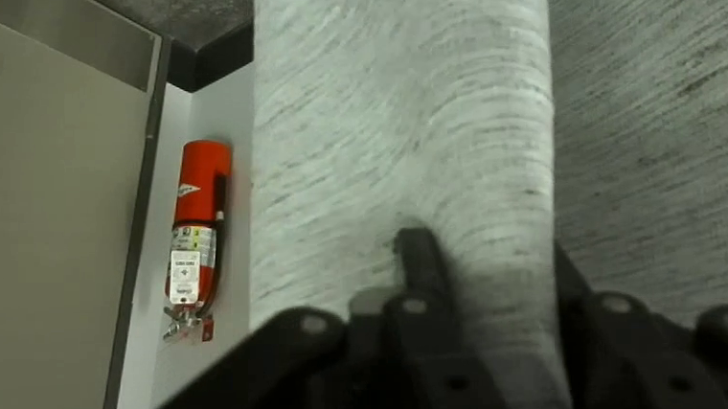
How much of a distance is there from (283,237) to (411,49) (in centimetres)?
6.5

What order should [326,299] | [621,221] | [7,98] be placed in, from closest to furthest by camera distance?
1. [326,299]
2. [621,221]
3. [7,98]

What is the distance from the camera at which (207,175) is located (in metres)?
1.762

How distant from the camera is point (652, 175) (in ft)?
0.789

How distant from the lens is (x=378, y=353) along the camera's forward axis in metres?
0.123

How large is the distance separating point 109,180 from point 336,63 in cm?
174.5

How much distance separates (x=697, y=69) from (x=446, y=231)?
0.127 m

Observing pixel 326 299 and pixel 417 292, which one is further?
pixel 326 299

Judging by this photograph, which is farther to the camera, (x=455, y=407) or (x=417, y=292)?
(x=417, y=292)

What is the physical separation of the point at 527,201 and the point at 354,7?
0.076 m

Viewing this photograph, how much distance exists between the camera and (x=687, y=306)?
0.224 m

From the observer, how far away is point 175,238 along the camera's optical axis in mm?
1699

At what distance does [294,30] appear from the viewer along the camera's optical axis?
0.209m

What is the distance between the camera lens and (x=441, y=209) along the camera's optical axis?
16.2cm

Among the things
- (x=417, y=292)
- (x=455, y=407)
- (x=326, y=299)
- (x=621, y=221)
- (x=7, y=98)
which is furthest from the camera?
(x=7, y=98)

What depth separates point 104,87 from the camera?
1.873 m

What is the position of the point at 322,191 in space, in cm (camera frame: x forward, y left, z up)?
(19.4, 1.2, 0.4)

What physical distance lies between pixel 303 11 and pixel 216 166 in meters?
1.616

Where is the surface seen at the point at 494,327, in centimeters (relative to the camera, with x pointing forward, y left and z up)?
(14.7, -2.7, -2.5)

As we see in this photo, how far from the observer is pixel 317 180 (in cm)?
19.6

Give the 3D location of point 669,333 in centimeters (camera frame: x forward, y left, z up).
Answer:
(12.9, -5.5, -2.3)

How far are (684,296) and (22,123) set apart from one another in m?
1.727

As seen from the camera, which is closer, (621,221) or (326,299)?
(326,299)
